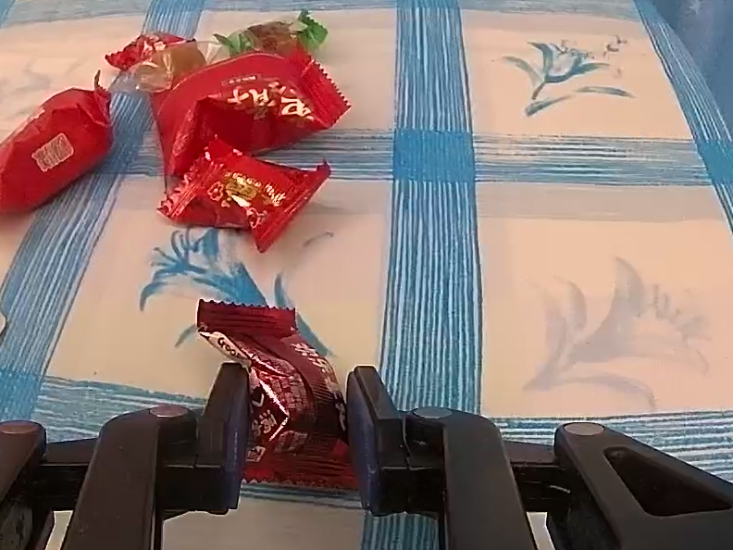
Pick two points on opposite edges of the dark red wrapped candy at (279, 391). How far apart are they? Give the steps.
Actual size ≈ 4.3 cm
Edge pixels: (251, 305), (312, 489)
Size in the image = √((312 - 251)² + (489 - 305)²) = 194 px
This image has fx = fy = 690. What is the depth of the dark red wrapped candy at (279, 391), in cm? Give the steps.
Depth = focal length · actual size / size in the image = 690 · 4.3 / 194 = 15.3 cm
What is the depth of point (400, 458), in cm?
9.3
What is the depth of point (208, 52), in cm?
29.2
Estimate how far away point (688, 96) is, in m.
0.249
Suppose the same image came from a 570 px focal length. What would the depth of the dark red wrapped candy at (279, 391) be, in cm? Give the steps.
Depth = focal length · actual size / size in the image = 570 · 4.3 / 194 = 12.6 cm
